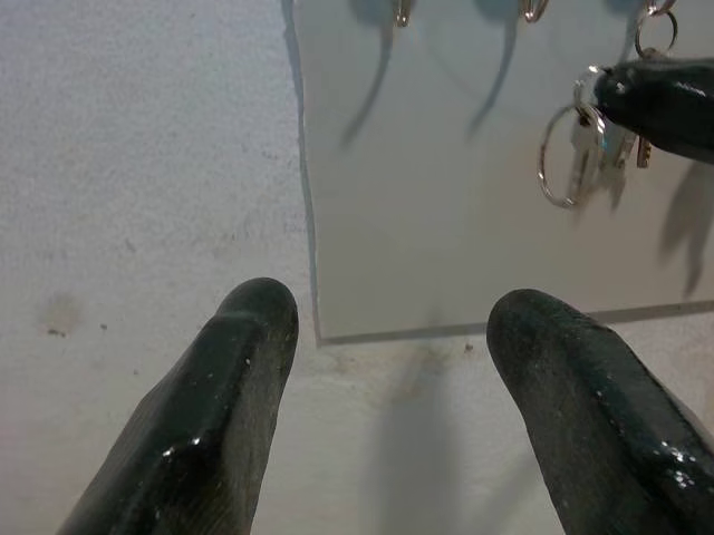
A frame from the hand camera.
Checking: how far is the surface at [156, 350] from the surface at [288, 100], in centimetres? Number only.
16.6
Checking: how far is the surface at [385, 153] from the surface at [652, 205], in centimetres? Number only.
15.8
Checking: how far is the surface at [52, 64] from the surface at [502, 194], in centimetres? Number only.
23.2
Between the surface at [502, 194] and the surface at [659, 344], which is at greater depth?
surface at [659, 344]
